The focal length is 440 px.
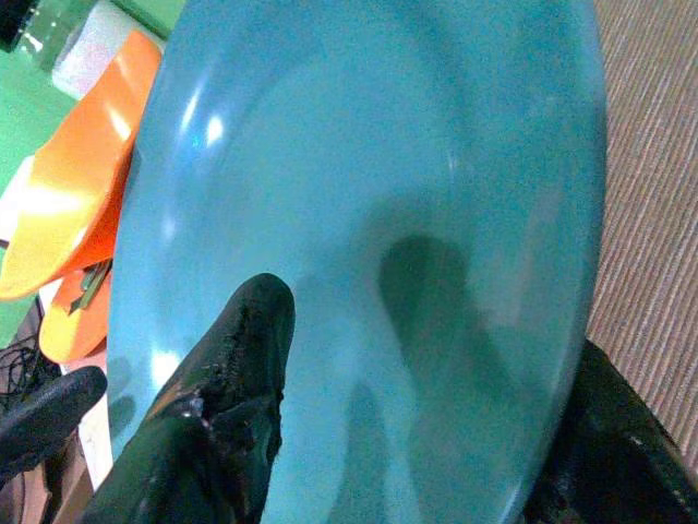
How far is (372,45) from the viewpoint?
122mm

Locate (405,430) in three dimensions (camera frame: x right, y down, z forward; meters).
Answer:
(0.012, 0.038, 0.096)

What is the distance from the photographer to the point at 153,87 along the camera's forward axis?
0.655 ft

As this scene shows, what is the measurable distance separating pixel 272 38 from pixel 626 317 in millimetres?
143

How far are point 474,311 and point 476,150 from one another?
0.109 ft

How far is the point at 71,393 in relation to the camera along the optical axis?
0.595 ft

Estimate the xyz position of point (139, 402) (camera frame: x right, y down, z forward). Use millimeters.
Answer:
(-89, 62, 186)

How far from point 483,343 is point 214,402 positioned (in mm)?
43

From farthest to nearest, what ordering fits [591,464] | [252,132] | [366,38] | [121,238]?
[121,238] → [252,132] → [366,38] → [591,464]

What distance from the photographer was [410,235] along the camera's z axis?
110 millimetres

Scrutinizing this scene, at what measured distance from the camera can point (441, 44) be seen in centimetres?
9.8

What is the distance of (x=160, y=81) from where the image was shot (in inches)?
7.75

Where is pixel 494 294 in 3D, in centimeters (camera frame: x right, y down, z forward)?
(2.4, 0.6, 7.3)

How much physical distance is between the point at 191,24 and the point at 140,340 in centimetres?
13.7

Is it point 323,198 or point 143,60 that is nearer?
point 323,198

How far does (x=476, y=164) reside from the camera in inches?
3.55

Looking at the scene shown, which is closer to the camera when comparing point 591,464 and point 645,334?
point 591,464

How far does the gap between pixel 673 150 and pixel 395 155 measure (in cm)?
6.6

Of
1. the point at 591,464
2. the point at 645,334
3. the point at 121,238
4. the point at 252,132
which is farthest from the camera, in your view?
the point at 121,238

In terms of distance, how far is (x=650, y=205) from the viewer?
103 mm

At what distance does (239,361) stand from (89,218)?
7.35 inches

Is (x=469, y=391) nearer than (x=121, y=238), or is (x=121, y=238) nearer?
(x=469, y=391)

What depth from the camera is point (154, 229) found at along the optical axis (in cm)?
21.3
